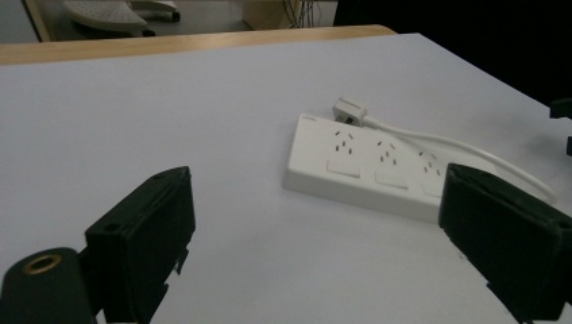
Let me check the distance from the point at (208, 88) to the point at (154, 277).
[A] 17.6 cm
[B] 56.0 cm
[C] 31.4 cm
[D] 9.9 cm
C
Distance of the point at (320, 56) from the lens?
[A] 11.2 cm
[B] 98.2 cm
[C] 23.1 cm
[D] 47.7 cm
D
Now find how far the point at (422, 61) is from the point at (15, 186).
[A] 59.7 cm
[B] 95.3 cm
A
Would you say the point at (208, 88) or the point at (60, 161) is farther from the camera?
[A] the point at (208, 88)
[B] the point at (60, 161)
A
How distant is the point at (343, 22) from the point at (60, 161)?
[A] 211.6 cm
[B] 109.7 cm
B
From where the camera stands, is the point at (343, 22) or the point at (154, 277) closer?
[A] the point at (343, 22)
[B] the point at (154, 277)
B
